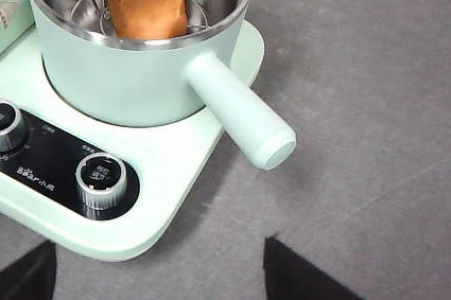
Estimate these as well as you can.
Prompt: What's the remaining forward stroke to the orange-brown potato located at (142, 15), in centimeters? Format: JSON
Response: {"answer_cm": 22.3}

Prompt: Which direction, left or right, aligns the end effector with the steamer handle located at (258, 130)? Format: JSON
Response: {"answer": "right"}

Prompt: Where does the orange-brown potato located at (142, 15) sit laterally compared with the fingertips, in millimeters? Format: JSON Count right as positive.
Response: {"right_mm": -11}

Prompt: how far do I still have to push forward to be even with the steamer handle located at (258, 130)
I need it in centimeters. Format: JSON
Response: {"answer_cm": 16.2}

